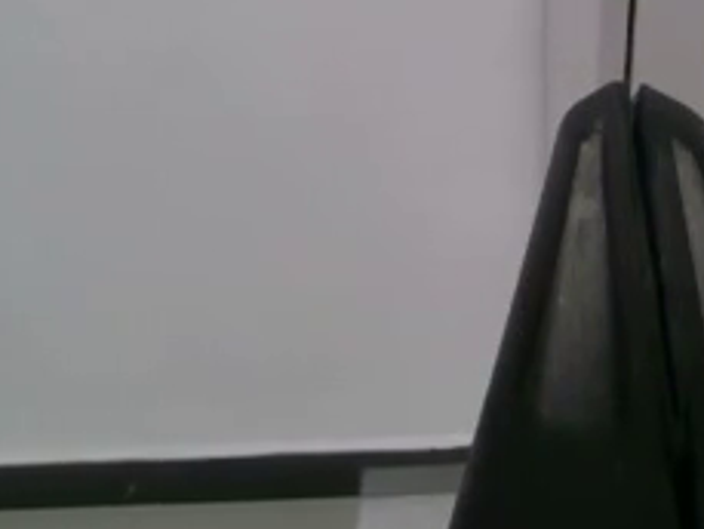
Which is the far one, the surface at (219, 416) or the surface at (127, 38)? surface at (219, 416)
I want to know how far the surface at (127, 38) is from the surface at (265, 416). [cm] 35.2
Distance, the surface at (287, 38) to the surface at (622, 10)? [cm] 33.5
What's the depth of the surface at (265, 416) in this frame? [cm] 83.4
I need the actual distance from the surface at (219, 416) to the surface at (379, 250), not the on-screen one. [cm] 22.6
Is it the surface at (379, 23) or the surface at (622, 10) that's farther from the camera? surface at (379, 23)
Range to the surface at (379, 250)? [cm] 69.3
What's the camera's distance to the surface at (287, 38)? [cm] 58.0
